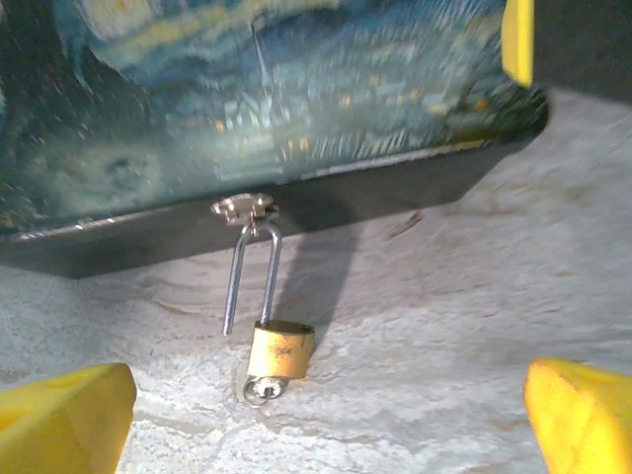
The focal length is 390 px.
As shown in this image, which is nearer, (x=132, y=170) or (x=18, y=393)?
(x=18, y=393)

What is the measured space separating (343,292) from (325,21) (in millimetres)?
131

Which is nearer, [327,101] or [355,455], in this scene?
[327,101]

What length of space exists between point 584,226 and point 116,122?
0.798 feet

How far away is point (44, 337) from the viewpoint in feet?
0.683

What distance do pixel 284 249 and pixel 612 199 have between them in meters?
0.193

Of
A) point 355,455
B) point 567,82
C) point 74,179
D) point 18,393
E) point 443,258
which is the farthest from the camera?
point 443,258

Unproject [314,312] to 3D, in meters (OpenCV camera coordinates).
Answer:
(-0.003, 0.041, 0.211)

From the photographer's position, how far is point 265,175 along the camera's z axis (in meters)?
0.138

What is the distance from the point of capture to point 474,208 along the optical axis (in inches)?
8.80

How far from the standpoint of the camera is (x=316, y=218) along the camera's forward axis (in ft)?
0.638

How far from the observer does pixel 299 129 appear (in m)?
0.142

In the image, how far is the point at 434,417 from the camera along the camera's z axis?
19.8 cm

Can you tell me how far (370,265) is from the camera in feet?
0.710

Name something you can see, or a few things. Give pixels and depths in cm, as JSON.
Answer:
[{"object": "painted box", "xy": [296, 89], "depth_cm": 14.5}, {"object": "desk", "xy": [464, 297], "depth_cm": 21.2}, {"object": "latch", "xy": [245, 207], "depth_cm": 14.6}]

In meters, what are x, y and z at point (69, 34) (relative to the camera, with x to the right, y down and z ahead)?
(-0.099, -0.080, 0.151)

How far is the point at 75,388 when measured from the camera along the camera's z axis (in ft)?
0.251

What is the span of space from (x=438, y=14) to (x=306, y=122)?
70 mm
